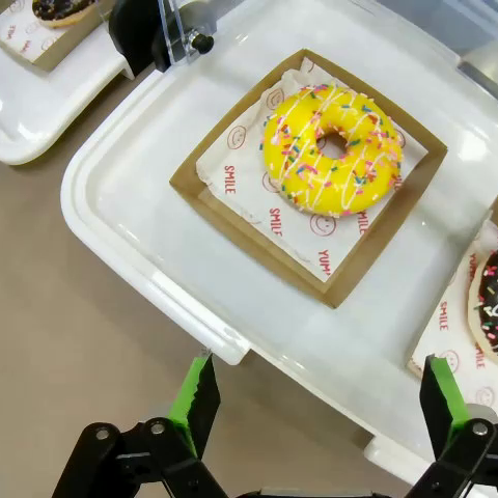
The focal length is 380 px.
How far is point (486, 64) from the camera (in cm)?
26.7
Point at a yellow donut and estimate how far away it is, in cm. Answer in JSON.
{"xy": [324, 186], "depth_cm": 22.7}
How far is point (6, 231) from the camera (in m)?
0.24
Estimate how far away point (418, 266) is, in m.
0.25
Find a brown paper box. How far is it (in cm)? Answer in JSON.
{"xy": [331, 291], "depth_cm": 23.6}
